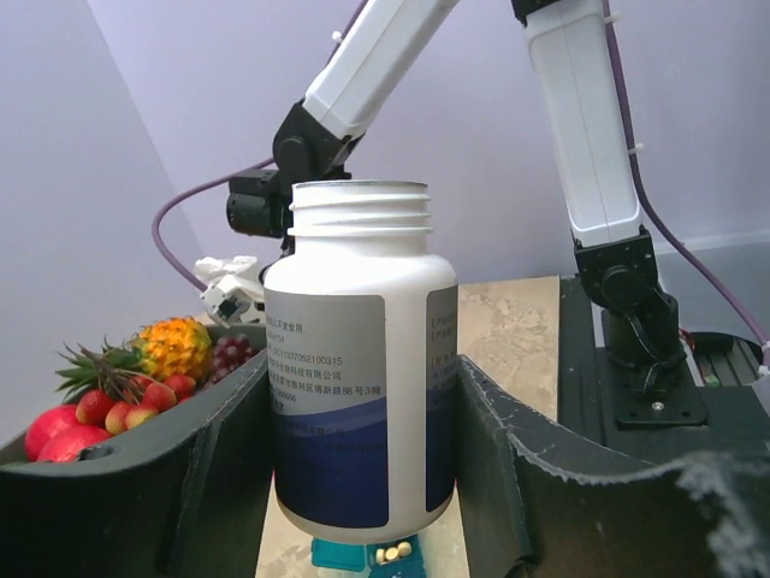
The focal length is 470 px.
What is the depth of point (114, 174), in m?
0.808
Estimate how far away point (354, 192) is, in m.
0.103
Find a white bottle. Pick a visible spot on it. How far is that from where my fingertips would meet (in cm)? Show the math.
Where the fingertips would meet: at (366, 370), depth ~ 14.8 cm
White bottle: at (362, 304), depth ~ 10.1 cm
Forward = object depth - fingertip depth = 10.1 - 14.8 = -4.7 cm
Right of the fingertips ~ 0.2 cm
Down from the fingertips ~ -2.2 cm
Total distance = sqrt(forward**2 + right**2 + down**2) = sqrt((-4.7)**2 + 0.2**2 + (-2.2)**2) = 5.2 cm
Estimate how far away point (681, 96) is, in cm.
60.4
